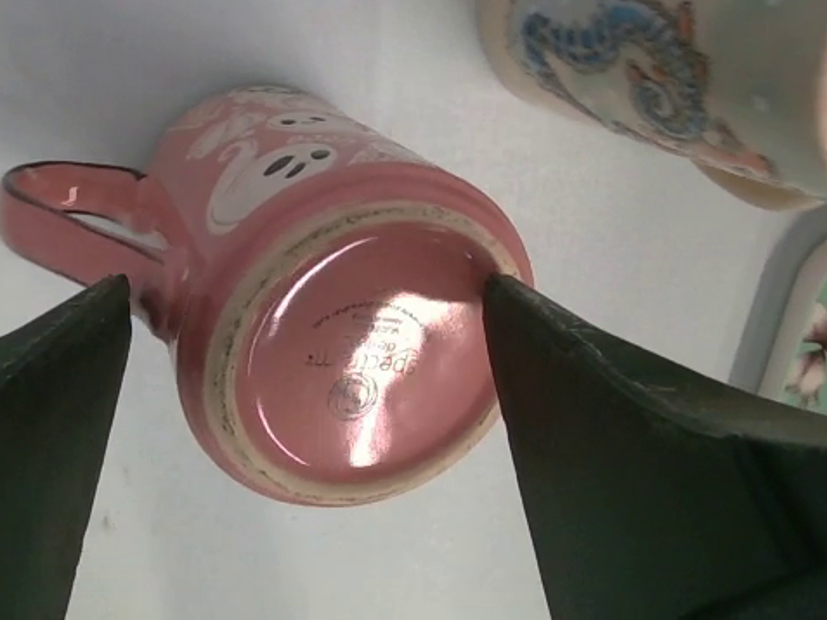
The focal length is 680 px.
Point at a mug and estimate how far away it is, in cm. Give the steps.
Location: (306, 264)
Endpoints: (176, 370), (407, 150)
Size in the image = sqrt((407 - 176)^2 + (370 - 150)^2) = 319 px
True size: about 6.7 cm
Depth = focal length * true size / size in the image = 680 * 6.7 / 319 = 14.3 cm
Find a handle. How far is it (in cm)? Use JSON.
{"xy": [44, 196], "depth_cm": 19.9}
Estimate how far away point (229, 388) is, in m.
0.136
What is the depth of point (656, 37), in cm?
16.1
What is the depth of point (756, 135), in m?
0.143
